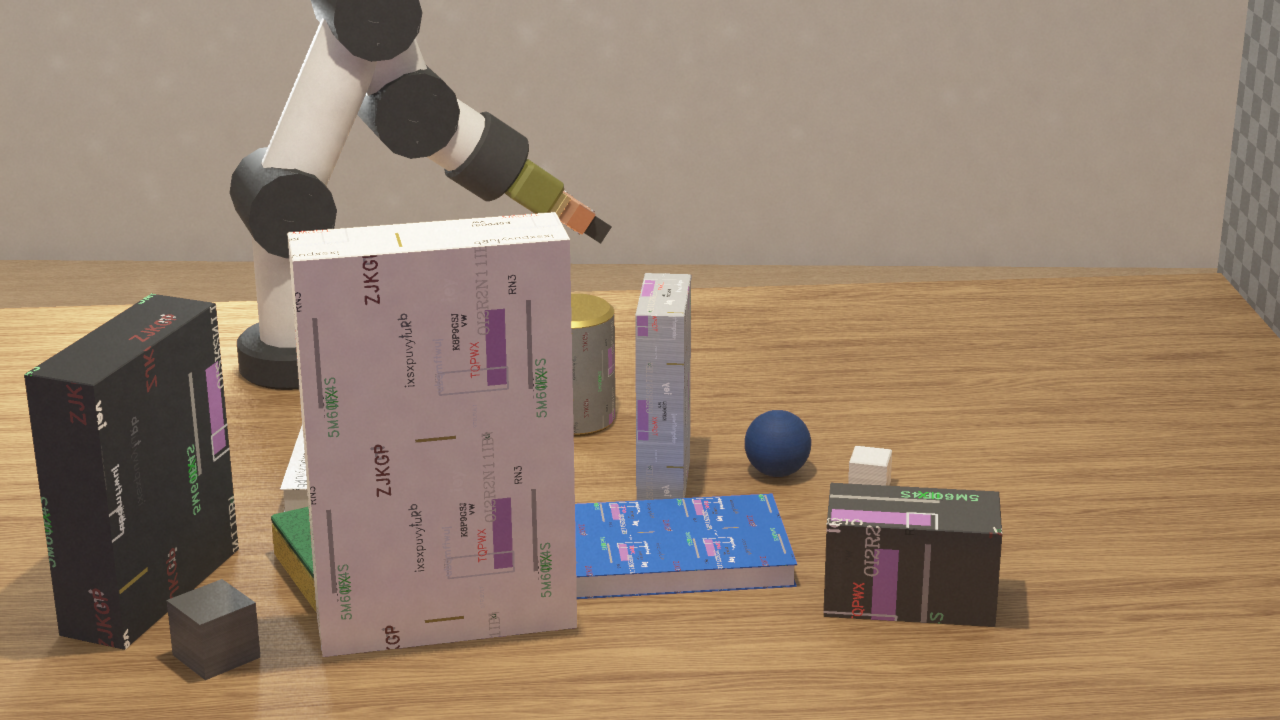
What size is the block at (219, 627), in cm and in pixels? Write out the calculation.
Physical size ≈ 6.6 cm
Edge pixels: (172, 645), (256, 613)
Size in the image = sqrt((256 - 172)^2 + (645 - 613)^2) = 90 px
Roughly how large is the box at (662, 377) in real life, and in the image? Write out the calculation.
Physical size ≈ 18.3 cm
Edge pixels: (662, 274), (662, 498)
Size in the image = 498 - 274 = 224 px
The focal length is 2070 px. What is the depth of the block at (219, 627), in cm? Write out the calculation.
Depth = focal length * physical size / size in the image = 2070 * 6.6 / 90 = 151.8 cm
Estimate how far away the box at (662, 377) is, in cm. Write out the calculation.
Depth = focal length * physical size / size in the image = 2070 * 18.3 / 224 = 169.1 cm
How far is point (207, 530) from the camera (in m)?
1.594
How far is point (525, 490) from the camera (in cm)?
147.9
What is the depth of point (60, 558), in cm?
149.5
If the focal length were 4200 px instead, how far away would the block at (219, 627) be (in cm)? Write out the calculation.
Depth = focal length * physical size / size in the image = 4200 * 6.6 / 90 = 308.0 cm
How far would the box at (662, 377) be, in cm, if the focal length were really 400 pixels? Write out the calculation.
Depth = focal length * physical size / size in the image = 400 * 18.3 / 224 = 32.7 cm
